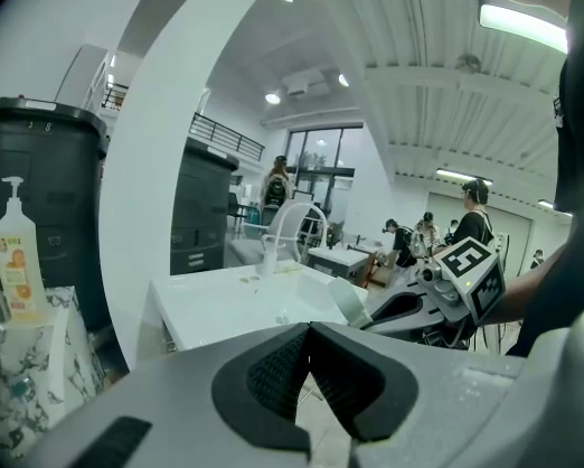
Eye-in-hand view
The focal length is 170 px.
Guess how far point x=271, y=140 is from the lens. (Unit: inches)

About 276.2 in.

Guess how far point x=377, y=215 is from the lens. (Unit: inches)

About 192.2 in.

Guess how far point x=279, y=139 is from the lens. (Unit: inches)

About 270.5 in.

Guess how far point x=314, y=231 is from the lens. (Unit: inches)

About 134.3 in.

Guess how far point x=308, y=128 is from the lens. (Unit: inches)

About 246.8 in.

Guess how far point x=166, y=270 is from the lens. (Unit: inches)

About 19.2 in.

